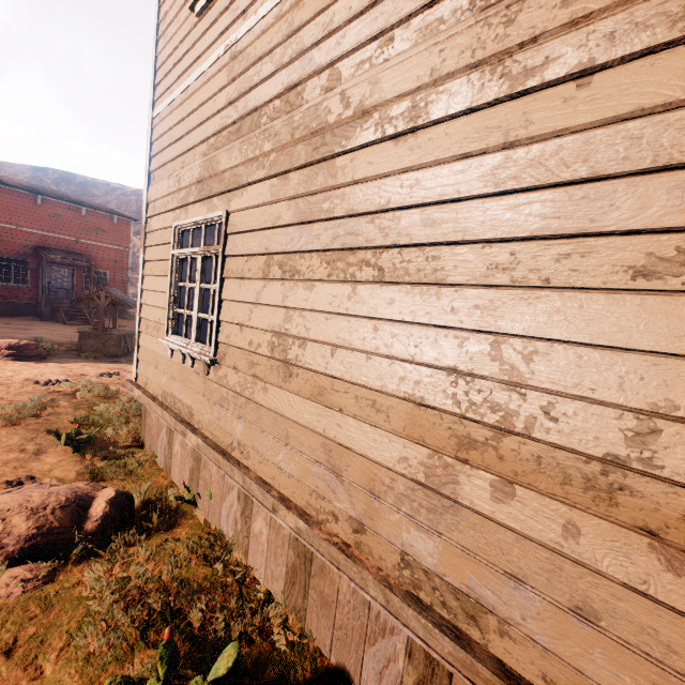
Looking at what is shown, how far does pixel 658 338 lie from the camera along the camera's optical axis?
1198 millimetres

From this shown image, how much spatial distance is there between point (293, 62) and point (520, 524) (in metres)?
3.44

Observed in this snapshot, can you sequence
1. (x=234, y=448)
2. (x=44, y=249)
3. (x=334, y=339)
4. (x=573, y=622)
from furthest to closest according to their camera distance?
(x=44, y=249) → (x=234, y=448) → (x=334, y=339) → (x=573, y=622)

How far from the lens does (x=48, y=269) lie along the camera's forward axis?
2648cm

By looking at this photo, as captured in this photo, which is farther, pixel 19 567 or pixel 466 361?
pixel 19 567

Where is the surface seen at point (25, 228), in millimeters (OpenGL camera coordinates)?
(-17793, 6391, -19203)

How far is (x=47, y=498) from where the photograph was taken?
134 inches

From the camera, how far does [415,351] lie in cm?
188

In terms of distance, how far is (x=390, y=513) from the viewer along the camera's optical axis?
2.00 meters

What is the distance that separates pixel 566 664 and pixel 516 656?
214 mm

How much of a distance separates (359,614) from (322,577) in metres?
0.37

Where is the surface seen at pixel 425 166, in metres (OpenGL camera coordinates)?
(0.45, 0.96, -1.86)

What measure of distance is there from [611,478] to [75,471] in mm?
5710

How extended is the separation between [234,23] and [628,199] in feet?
13.0

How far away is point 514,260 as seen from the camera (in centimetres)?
154

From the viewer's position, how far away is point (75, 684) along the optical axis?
7.05 feet

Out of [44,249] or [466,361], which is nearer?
[466,361]

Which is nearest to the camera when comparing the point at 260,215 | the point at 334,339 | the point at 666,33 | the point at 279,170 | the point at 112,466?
the point at 666,33

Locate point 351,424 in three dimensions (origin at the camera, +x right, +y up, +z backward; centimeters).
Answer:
(6, -53, -221)

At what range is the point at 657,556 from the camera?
3.93 feet

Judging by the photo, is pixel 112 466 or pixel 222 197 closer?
pixel 222 197

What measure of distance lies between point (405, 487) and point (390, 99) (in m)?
2.25

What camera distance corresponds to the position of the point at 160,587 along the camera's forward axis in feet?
9.61
